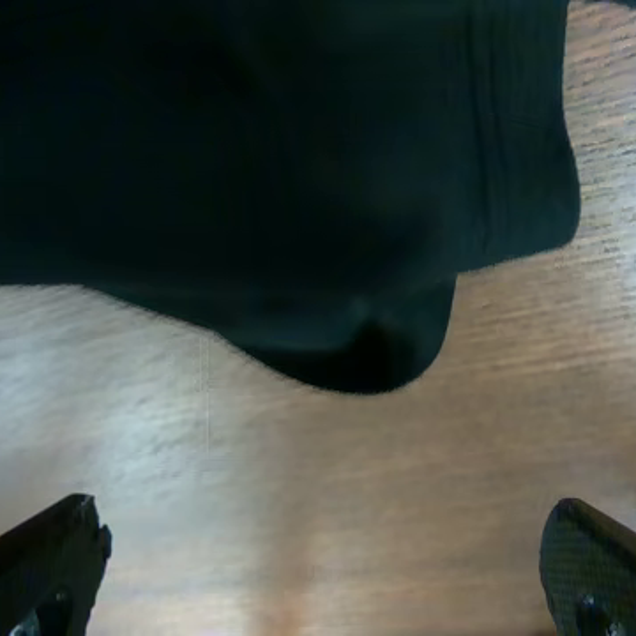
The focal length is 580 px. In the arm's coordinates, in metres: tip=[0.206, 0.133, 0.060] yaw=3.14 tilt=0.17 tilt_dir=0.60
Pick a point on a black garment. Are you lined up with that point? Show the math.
Black garment: pixel (253, 161)
Spot straight below the gripper: (356, 338)
Error right in the picture ~ -0.024 m
Error up in the picture ~ 0.044 m
Picture right, in the arm's axes = (cos(yaw), sin(yaw)) = (cos(3.14), sin(3.14)) = (-1.000, 0.002)
Picture up, in the arm's axes = (-sin(yaw), cos(yaw)) = (-0.002, -1.000)
Move = error right * picture right + error up * picture up = -0.024 * (-1.000, 0.002) + 0.044 * (-0.002, -1.000) = (0.024, -0.044) m
New position = tip + move = (0.206, 0.133) + (0.024, -0.044) = (0.230, 0.089) m
Distance to move = sqrt(0.024**2 + (-0.044)**2) = 0.050 m
Lined up (within 0.02 m)? 0.050 >= 0.02, so no
